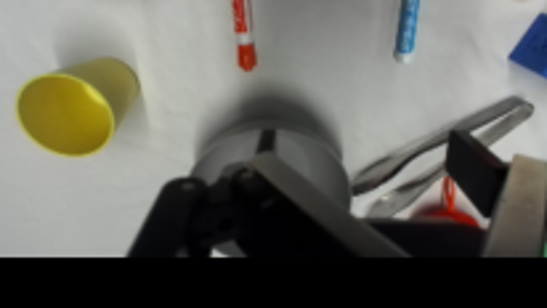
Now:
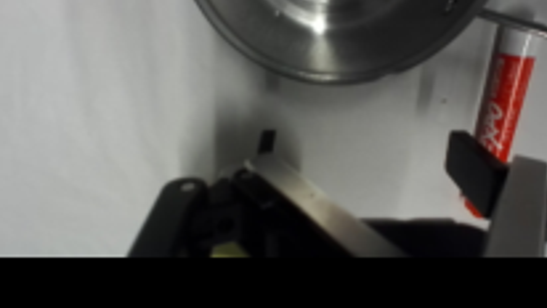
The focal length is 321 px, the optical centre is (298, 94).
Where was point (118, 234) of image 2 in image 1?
hidden
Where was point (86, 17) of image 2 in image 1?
out of view
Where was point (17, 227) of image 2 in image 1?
out of view
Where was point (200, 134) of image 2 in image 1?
[66, 37]
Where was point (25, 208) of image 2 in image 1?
out of view
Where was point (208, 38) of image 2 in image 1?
out of view
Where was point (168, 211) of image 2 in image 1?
on the gripper
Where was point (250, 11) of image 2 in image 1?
out of view
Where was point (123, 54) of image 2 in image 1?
out of view
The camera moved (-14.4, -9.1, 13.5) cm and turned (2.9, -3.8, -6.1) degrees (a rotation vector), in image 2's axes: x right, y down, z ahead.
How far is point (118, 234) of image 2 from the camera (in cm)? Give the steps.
Match in image 1: hidden, so can't triangulate
Estimated depth ≈ 24.0 cm
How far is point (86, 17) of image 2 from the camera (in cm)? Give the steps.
Match in image 1: out of view, so can't triangulate
Estimated depth ≈ 18.9 cm
